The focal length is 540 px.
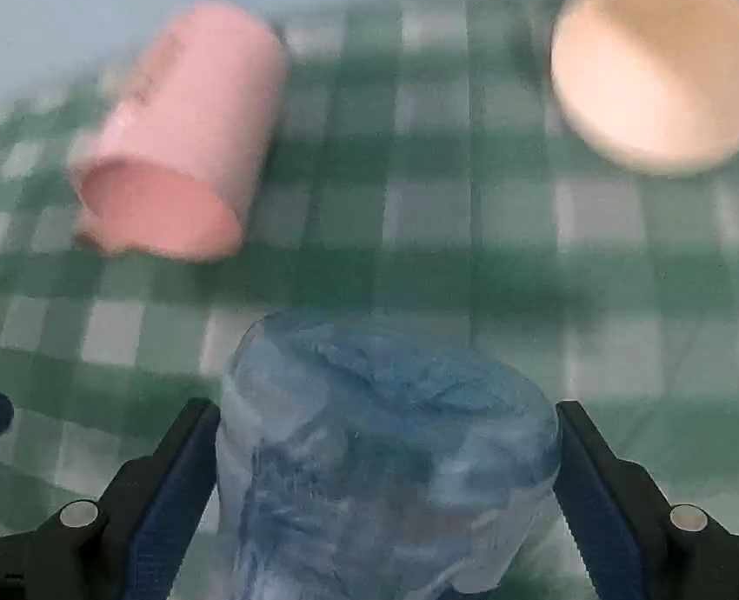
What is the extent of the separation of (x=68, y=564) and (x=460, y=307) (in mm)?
156

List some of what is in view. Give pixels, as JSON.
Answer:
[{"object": "clear plastic bottle", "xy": [369, 518]}]

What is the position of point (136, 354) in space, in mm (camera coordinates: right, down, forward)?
(-102, 24, 218)

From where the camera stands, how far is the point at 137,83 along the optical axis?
0.604 feet

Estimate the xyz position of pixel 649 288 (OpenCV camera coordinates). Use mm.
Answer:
(102, -3, 177)

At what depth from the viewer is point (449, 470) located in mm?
87

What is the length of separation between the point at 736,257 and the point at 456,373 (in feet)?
0.48

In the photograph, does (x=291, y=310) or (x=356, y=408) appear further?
(x=291, y=310)

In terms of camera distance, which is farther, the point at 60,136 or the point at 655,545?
the point at 60,136

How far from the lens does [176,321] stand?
0.22m

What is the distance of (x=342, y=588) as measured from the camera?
3.07 inches

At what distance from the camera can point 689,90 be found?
0.19m

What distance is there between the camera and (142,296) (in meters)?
0.23

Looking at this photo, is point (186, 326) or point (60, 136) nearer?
point (186, 326)

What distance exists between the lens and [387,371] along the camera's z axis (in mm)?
101

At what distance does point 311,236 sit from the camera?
0.22m

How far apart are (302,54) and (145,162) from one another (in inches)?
5.52
